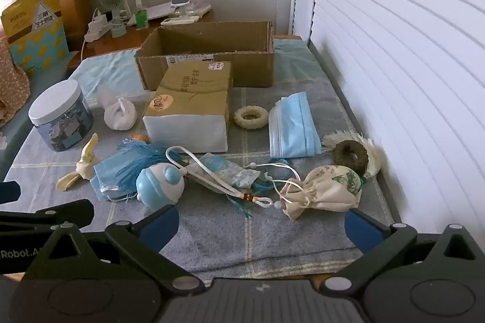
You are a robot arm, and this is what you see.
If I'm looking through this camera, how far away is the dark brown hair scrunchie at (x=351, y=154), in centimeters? About 30.2 cm
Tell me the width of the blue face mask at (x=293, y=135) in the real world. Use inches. About 2.1 in
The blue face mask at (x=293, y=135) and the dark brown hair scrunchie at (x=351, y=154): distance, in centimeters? About 7.5 cm
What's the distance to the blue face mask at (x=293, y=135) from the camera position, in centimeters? About 30.1 cm
